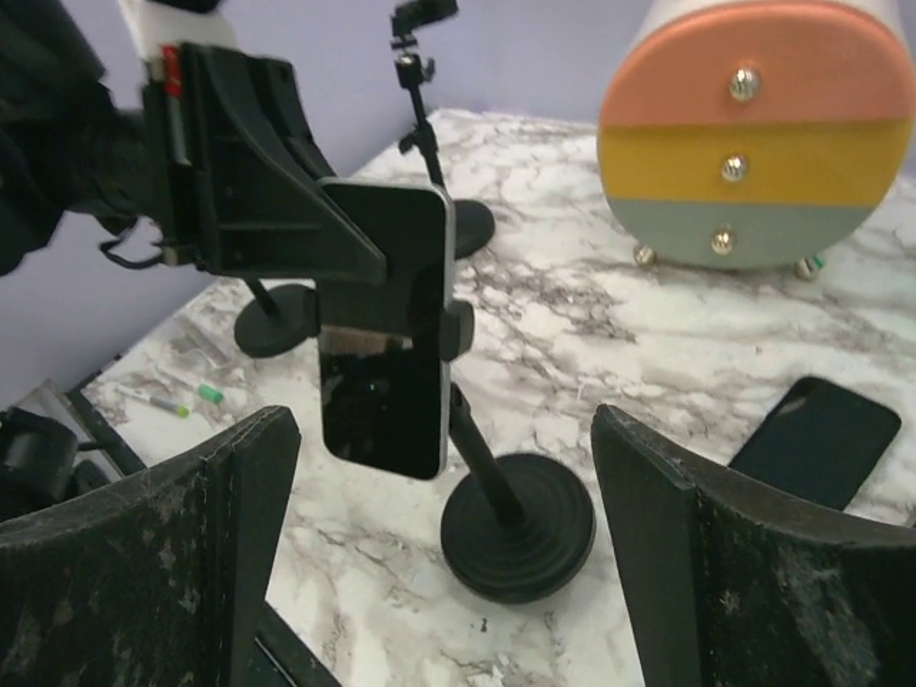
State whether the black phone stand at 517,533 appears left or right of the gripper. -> Right.
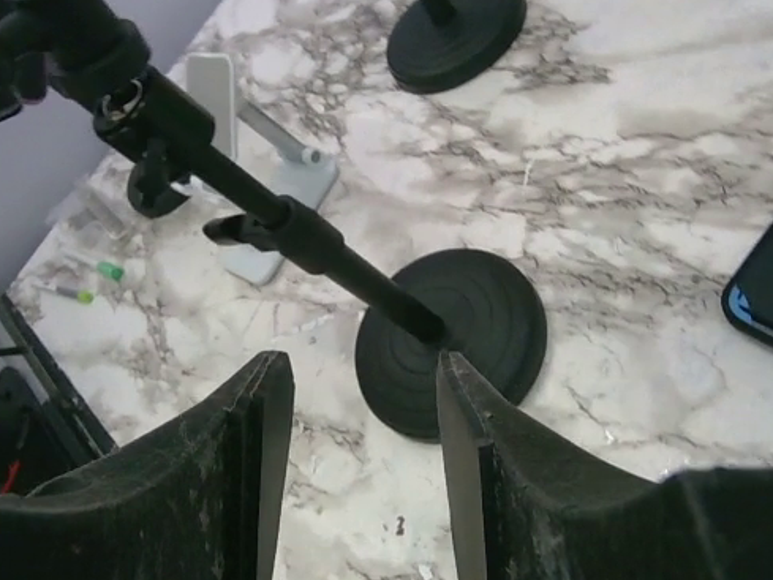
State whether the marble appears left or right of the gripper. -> Right.
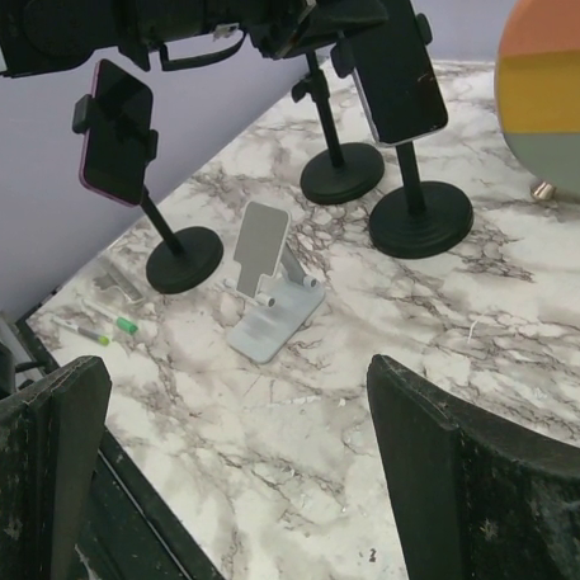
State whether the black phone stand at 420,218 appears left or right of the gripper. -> Right.
